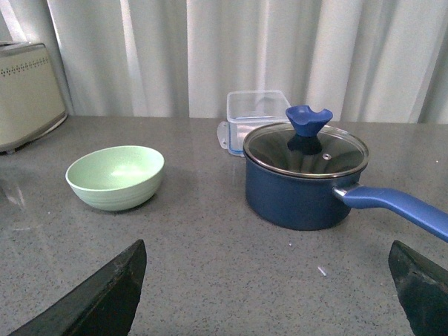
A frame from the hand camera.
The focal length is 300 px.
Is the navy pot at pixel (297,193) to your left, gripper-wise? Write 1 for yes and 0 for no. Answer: 0
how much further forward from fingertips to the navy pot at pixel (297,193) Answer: 0.229 m more.
